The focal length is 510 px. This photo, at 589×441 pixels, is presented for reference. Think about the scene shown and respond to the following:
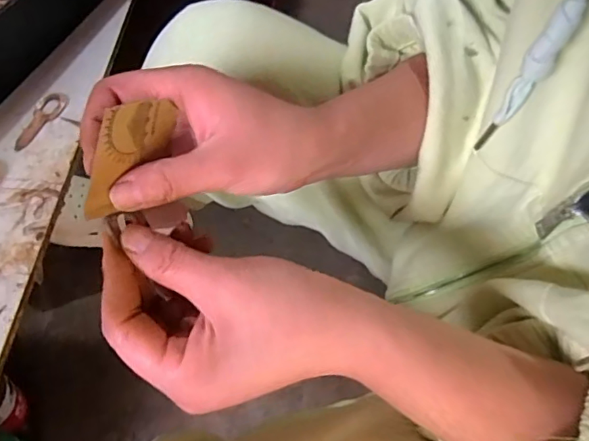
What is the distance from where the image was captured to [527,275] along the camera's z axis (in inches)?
14.32

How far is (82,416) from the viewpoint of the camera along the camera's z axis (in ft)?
2.135

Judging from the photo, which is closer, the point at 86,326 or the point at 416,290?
the point at 416,290

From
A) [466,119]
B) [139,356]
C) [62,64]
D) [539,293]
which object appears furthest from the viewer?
[62,64]

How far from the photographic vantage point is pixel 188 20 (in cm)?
35.0

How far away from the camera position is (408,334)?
248 mm

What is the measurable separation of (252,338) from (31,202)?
0.625 ft

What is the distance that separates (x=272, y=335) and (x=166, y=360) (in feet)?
0.153

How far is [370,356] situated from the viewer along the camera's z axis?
240 mm

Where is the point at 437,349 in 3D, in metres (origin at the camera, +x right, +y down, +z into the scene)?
(0.065, 0.059, 0.253)

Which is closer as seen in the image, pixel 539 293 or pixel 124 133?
pixel 124 133

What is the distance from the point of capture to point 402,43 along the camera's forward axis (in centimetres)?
38.2

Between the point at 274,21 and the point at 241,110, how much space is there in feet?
0.499

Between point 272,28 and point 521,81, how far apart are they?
0.563ft

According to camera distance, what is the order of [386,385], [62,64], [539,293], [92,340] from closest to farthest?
[386,385] → [539,293] → [62,64] → [92,340]

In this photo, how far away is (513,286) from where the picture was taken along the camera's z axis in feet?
1.060

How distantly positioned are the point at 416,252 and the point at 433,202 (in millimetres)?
74

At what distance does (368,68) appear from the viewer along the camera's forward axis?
14.49 inches

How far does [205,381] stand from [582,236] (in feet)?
0.689

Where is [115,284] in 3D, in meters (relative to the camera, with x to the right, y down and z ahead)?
(-0.083, 0.029, 0.228)

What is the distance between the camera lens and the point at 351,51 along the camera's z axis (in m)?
0.380

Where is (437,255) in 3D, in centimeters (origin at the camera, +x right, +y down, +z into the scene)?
(10.6, 2.5, 40.9)

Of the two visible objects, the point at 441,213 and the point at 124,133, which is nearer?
the point at 124,133
